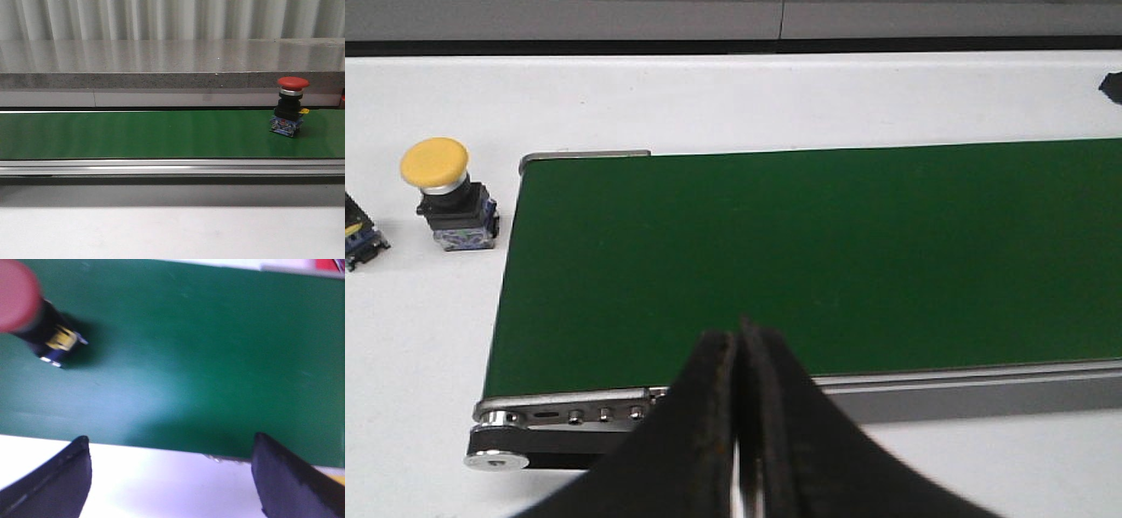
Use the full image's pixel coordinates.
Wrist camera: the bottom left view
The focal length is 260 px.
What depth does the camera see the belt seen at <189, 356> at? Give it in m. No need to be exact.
0.21 m
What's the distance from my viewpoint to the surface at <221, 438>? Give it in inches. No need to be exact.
8 in
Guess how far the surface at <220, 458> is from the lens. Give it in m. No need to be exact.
0.20 m
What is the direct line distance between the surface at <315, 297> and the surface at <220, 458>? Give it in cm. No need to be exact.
15 cm
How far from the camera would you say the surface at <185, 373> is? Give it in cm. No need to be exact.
21 cm
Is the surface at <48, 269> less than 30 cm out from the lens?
Yep
